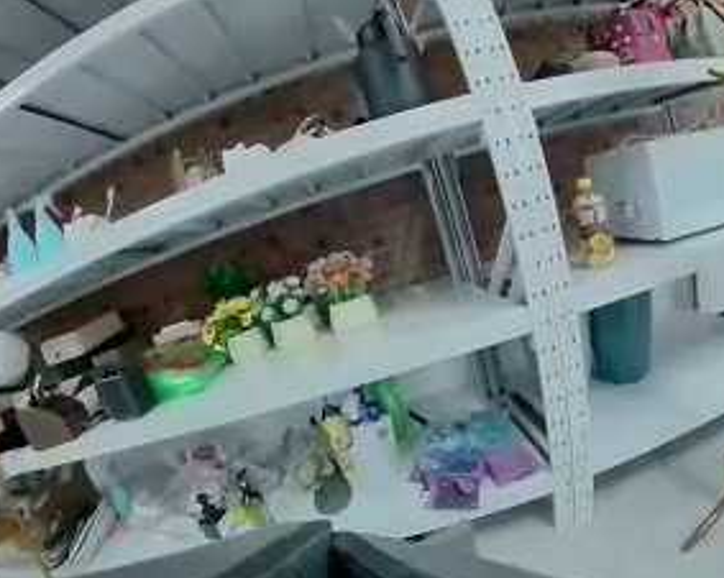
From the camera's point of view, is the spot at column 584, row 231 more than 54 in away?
No
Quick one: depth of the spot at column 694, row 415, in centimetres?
Approx. 82.7 cm
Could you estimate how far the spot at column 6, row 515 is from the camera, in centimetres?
Approx. 90.3 cm
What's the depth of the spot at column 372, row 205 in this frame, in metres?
Approx. 1.357 m
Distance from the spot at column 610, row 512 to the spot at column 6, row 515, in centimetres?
Approx. 193.1 cm
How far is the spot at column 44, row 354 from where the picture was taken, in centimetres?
Approx. 107.7 cm
